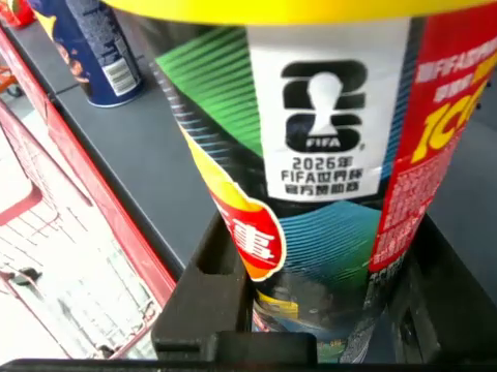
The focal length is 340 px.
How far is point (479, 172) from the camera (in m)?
0.288
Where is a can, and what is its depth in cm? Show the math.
Pixel: (79, 22)
Opposite edges: (64, 60), (119, 25)
Size in pixels = √((119 - 64)² + (60 - 25)²) = 65 px
True size ≈ 6.3 cm
Distance from the camera = focal length · true size / size in pixels = 340 · 6.3 / 65 = 33.0 cm
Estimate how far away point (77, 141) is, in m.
0.343
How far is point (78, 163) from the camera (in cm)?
34.4
